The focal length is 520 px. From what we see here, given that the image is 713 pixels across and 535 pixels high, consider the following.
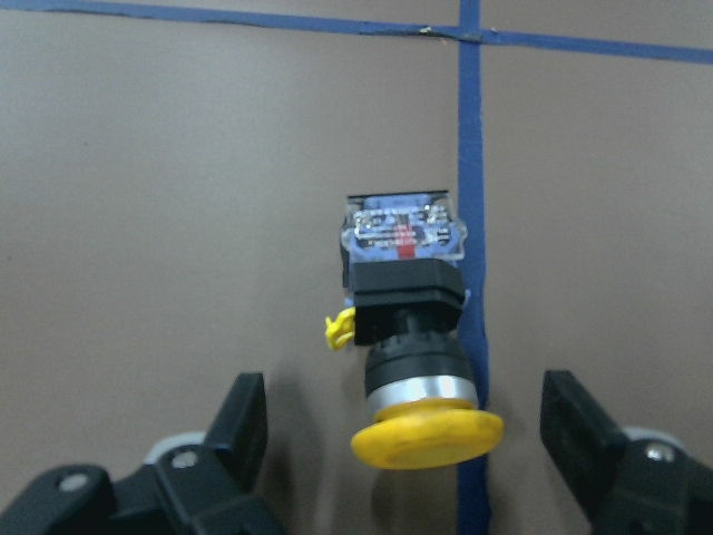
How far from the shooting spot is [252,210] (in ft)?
0.630

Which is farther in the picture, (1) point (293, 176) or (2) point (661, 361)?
(1) point (293, 176)

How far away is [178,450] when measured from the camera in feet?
0.344

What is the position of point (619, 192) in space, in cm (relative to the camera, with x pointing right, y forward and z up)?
(9.8, 20.1, 2.9)

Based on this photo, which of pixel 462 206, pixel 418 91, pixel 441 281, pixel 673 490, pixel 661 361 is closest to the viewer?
pixel 673 490

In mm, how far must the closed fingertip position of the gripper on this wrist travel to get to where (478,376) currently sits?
25

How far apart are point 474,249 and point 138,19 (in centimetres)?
18.8

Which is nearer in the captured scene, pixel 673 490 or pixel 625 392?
pixel 673 490

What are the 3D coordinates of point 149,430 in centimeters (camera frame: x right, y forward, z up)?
(-6.3, 15.3, -4.8)

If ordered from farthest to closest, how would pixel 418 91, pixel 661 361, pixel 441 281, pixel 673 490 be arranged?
pixel 418 91 → pixel 661 361 → pixel 441 281 → pixel 673 490

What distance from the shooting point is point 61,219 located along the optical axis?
188mm

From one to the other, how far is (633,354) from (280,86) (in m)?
0.171

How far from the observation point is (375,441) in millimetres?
128

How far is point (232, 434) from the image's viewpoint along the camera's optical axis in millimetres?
115

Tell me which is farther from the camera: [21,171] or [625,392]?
[21,171]

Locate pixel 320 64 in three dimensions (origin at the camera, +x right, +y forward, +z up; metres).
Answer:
(-0.020, 0.230, 0.089)

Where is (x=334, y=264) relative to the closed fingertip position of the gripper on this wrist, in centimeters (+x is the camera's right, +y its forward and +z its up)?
(-2.2, 2.3, 3.9)

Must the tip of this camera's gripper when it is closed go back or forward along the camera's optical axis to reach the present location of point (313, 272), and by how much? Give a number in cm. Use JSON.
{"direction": "forward", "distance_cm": 2.2}

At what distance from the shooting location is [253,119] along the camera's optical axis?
21.3 cm

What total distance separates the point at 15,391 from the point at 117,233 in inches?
2.36

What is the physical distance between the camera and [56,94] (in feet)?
0.711

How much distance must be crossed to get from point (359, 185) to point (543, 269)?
7.4 centimetres

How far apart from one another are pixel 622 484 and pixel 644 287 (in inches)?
4.28

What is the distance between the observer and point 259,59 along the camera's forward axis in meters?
0.230

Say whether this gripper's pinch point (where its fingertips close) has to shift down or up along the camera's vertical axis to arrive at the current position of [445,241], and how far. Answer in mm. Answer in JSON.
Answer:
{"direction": "up", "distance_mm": 46}

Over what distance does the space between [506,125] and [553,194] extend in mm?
38

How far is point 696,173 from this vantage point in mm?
207
